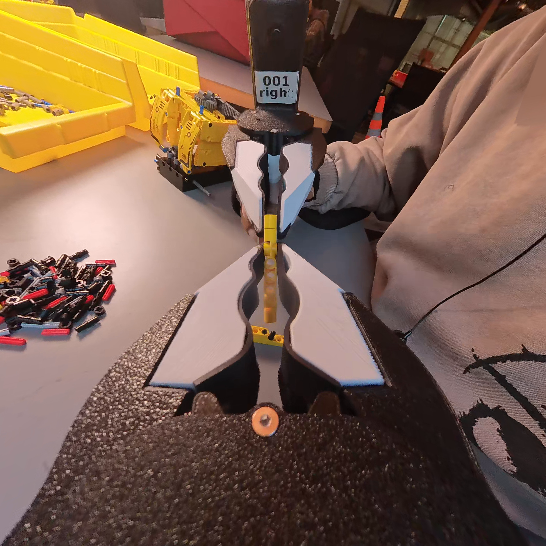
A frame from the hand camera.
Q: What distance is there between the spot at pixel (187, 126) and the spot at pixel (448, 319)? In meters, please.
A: 0.345 m
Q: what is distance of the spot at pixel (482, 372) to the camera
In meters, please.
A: 0.174 m
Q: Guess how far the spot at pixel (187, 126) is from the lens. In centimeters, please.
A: 28.3 cm
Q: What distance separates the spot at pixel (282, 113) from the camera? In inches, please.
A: 9.0 in
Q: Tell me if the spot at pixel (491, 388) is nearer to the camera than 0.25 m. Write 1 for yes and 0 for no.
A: 1
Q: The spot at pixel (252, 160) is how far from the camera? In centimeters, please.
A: 18.9 cm
